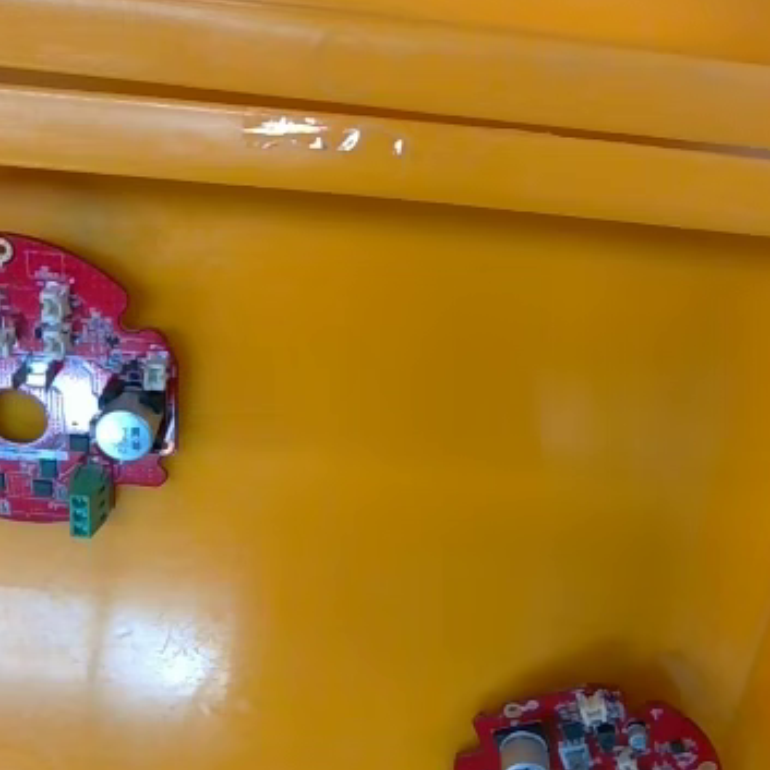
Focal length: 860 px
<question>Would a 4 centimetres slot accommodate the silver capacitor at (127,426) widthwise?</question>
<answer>Yes</answer>
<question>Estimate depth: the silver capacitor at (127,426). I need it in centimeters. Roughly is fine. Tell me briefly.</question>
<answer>Somewhere near 23 centimetres.</answer>
